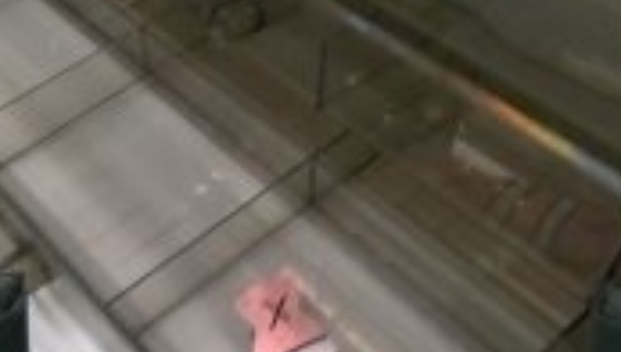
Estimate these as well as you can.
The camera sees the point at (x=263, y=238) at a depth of 20.1 cm.
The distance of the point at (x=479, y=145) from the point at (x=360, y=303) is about 5.6 cm.
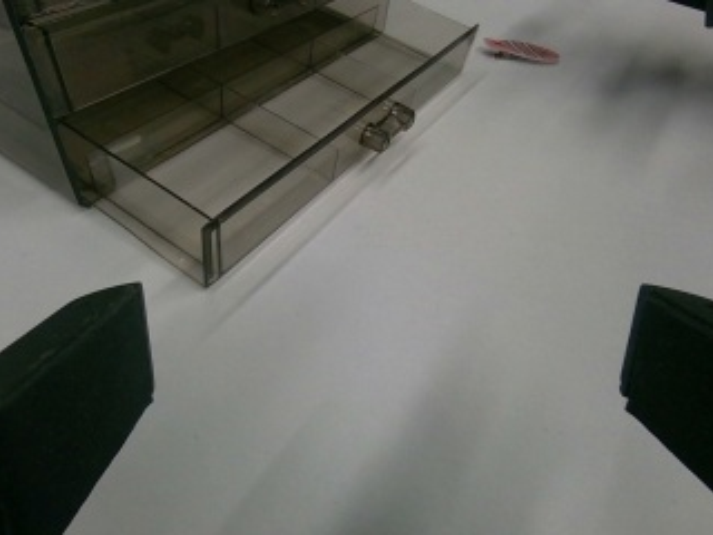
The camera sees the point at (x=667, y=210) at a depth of 24.8 cm.
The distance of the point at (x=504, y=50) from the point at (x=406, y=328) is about 24.7 cm.
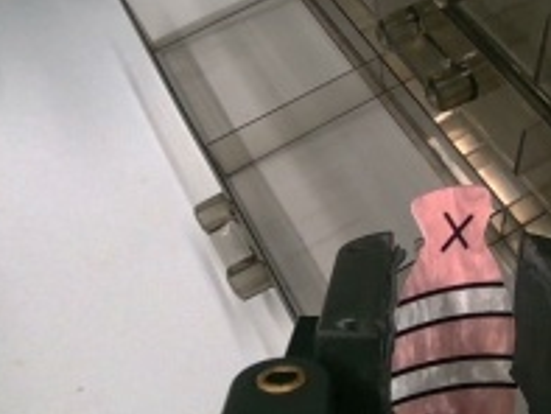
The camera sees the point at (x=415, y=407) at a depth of 8.9 cm.
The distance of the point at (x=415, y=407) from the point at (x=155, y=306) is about 12.2 cm.
